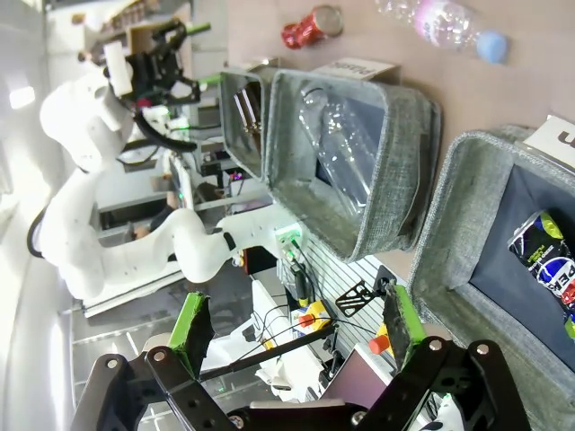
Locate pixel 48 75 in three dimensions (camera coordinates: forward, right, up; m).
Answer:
(3.343, -3.288, 2.015)

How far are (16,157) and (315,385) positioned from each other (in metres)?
3.241

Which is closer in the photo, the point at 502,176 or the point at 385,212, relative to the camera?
the point at 502,176

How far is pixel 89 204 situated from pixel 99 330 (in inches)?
135.05

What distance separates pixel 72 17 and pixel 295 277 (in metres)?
4.724

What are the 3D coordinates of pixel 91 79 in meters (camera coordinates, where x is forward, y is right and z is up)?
(0.433, -0.320, 0.233)

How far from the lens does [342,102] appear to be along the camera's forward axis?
50.1cm

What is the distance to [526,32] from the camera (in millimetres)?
219

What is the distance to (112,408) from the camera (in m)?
0.077

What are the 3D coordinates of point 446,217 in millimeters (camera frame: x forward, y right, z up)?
(326, 171, 5)

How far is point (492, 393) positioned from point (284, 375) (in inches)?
50.62

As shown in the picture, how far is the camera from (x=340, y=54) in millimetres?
482

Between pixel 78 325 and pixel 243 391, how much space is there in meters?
2.106

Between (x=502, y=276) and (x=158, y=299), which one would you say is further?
(x=158, y=299)

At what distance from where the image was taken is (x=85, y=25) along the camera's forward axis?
326.7 centimetres

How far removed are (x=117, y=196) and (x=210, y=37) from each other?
263.2 centimetres

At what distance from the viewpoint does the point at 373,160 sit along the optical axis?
475 mm

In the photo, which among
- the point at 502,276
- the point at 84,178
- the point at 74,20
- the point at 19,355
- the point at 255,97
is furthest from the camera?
the point at 74,20

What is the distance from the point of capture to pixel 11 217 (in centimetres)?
210.9

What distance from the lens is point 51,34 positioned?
3.162 m

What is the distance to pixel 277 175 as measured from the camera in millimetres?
610

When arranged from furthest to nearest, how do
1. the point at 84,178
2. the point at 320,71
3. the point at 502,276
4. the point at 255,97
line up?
the point at 255,97, the point at 84,178, the point at 320,71, the point at 502,276

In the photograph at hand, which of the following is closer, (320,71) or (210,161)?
(320,71)
